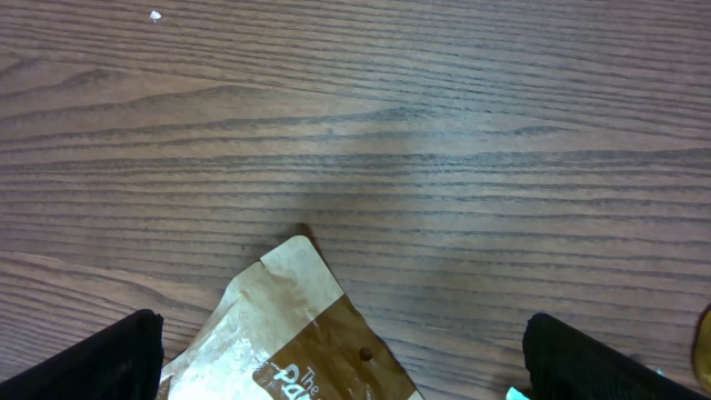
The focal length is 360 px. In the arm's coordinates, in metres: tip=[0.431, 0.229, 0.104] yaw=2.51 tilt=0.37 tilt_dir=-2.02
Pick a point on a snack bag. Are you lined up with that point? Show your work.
Snack bag: at (284, 346)
Spot straight below the gripper: (366, 248)
Error right in the picture ≈ -0.040 m
Error up in the picture ≈ -0.047 m
Picture right, in the arm's axes = (cos(yaw), sin(yaw)) = (cos(2.51), sin(2.51)) = (-0.807, 0.590)
Picture up, in the arm's axes = (-sin(yaw), cos(yaw)) = (-0.590, -0.807)
Move = error right * picture right + error up * picture up = -0.040 * (-0.807, 0.590) + (-0.047) * (-0.590, -0.807) = (0.060, 0.014) m
Target = tip + move = (0.431, 0.229) + (0.060, 0.014) = (0.491, 0.243) m
Length of the move = sqrt(0.060^2 + 0.014^2) = 0.062 m
Lined up (within 0.02 m)? 0.062 >= 0.02, so no
